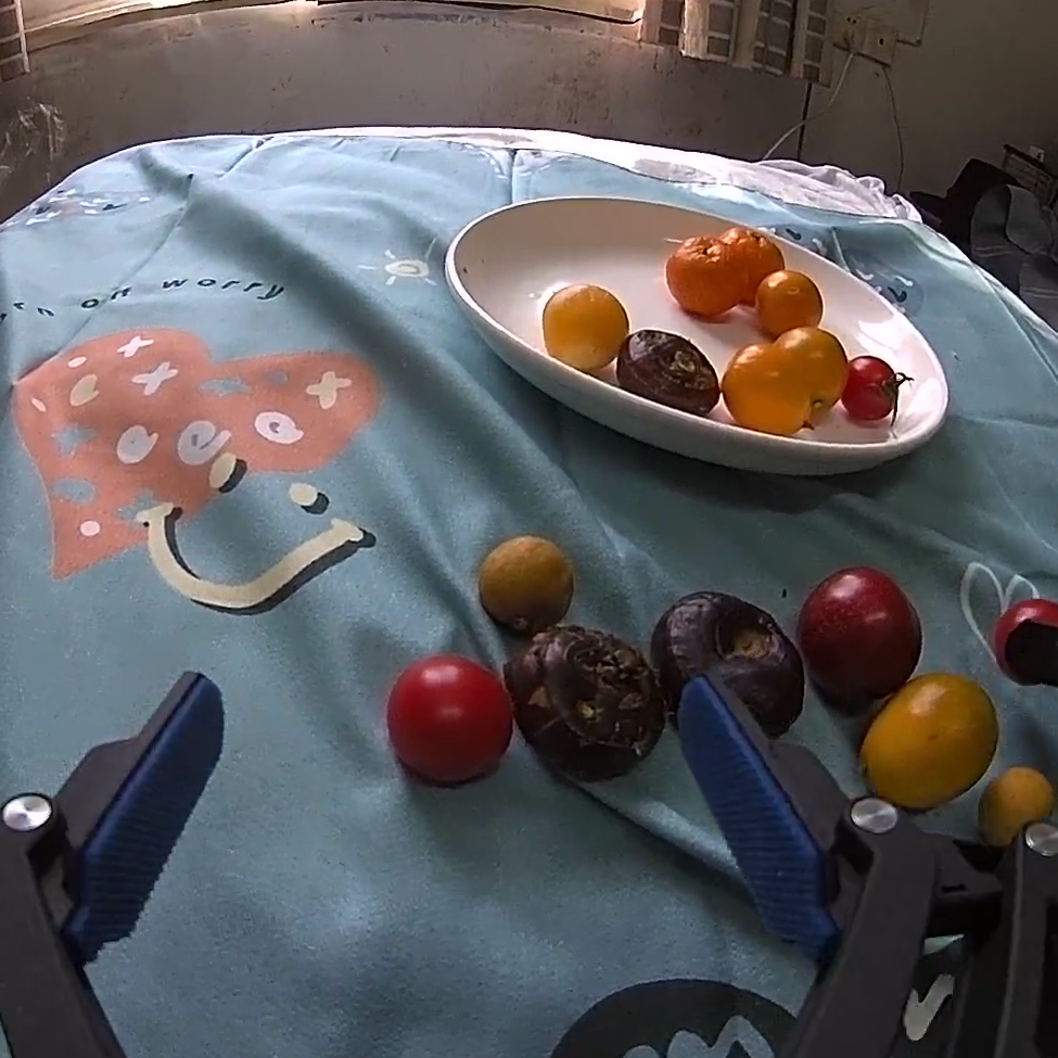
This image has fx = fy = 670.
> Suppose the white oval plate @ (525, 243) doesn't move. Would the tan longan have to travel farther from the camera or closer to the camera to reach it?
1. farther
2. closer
1
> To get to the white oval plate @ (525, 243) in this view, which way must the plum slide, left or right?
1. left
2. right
1
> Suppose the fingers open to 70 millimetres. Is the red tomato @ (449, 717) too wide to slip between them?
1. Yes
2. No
2
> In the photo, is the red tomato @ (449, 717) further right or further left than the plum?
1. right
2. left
2
